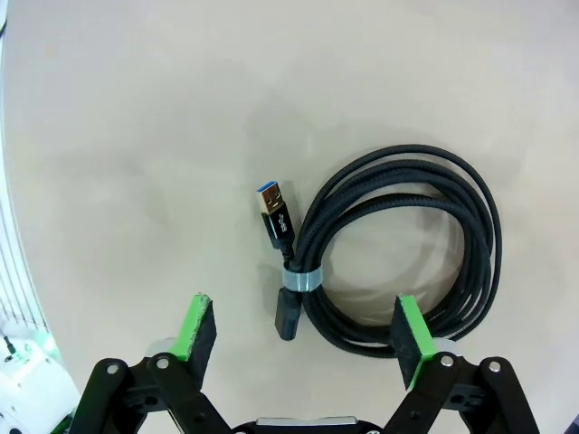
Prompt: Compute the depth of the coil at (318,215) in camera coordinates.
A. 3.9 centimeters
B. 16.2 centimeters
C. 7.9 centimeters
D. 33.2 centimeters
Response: B

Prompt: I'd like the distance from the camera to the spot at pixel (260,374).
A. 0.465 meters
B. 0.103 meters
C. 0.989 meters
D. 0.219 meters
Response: D

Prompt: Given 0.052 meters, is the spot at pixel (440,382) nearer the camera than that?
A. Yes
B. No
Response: B

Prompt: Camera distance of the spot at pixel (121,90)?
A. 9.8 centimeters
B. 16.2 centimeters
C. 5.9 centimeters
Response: B

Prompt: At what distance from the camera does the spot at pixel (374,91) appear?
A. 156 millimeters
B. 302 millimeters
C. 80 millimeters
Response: A

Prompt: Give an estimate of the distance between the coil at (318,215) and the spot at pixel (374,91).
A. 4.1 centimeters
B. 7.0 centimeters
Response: B

